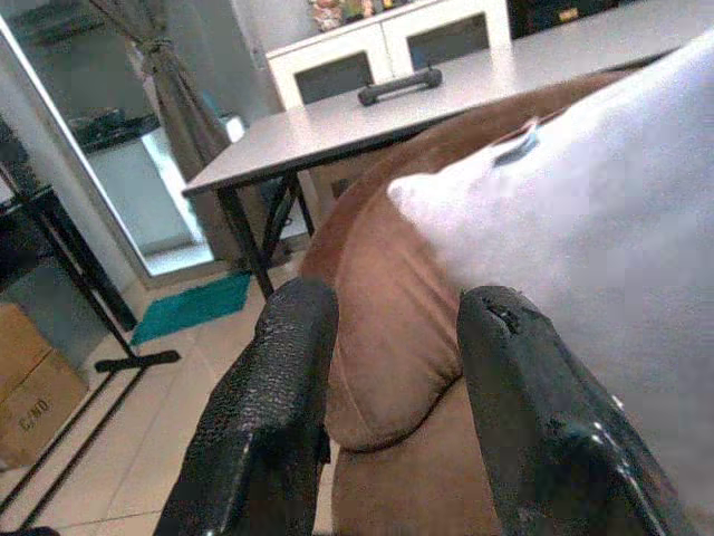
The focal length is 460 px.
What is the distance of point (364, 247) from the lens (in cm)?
62.9

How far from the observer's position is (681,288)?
8.90 inches

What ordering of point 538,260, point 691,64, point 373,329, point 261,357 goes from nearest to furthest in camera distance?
1. point 261,357
2. point 691,64
3. point 538,260
4. point 373,329

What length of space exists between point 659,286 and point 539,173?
8.4cm

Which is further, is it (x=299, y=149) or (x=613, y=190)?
(x=299, y=149)

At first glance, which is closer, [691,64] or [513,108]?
[691,64]

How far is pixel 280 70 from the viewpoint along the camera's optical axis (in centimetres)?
138.9

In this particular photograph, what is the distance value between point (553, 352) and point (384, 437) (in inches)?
23.46

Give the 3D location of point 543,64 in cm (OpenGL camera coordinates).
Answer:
(36.9, 41.9, -92.9)

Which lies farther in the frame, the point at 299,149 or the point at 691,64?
the point at 299,149

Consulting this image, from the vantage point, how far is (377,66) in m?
1.38

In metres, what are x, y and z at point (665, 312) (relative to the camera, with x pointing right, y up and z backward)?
(0.155, -0.022, -0.233)

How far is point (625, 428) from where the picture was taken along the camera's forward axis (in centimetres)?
6.1

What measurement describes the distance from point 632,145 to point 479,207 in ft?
0.28

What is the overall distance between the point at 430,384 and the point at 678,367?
17.46 inches

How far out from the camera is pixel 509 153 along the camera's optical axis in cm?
27.2

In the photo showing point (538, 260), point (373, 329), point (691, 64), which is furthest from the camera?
point (373, 329)

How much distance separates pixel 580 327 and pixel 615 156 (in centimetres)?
9.4

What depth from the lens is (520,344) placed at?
2.87 inches

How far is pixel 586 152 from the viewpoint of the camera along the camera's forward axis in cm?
23.5

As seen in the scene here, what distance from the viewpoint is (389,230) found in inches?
25.46

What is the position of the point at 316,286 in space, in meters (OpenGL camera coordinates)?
(-0.010, -0.004, -0.095)

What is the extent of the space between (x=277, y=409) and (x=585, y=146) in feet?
0.76
